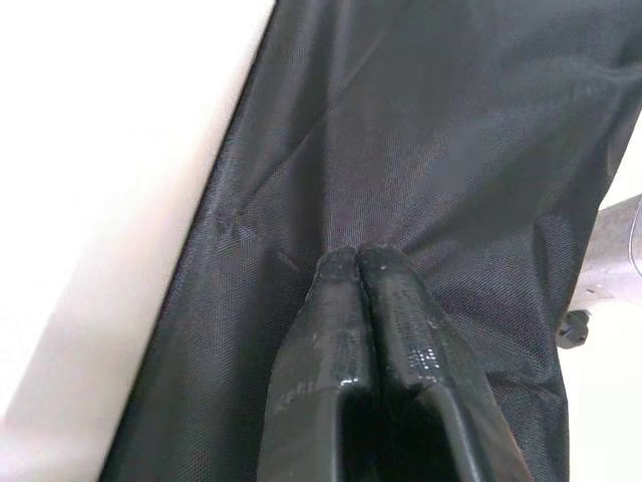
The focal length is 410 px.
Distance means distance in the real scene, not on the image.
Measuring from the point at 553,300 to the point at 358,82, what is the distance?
0.273ft

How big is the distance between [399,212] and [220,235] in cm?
4.7

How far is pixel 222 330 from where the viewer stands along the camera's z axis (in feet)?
0.289

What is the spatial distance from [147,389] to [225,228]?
38 millimetres

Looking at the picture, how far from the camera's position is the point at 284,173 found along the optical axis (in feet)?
0.354

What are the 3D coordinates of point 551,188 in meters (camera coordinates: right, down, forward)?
(0.071, -0.016, 0.128)

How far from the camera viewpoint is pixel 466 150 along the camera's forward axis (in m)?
0.122

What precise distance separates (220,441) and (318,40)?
106mm

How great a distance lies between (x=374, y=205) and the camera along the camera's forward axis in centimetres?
10.9

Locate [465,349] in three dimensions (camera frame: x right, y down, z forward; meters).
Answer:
(0.021, 0.017, 0.062)

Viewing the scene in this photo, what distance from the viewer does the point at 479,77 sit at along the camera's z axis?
13.2cm

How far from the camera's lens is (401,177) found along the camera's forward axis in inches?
4.46

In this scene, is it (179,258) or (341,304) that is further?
(179,258)

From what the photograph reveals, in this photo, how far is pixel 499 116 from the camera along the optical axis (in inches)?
5.11

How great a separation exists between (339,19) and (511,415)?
118mm

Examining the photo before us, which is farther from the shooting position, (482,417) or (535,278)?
(535,278)

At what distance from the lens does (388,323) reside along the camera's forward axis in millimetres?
62

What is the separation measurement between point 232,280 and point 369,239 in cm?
3.6

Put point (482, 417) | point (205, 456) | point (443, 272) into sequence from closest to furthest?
point (482, 417), point (205, 456), point (443, 272)

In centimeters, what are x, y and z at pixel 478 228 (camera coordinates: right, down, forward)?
(4.4, -0.3, 11.7)

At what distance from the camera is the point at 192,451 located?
7.8 centimetres

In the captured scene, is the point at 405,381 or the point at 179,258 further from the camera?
the point at 179,258

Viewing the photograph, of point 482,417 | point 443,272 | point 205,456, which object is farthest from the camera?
point 443,272
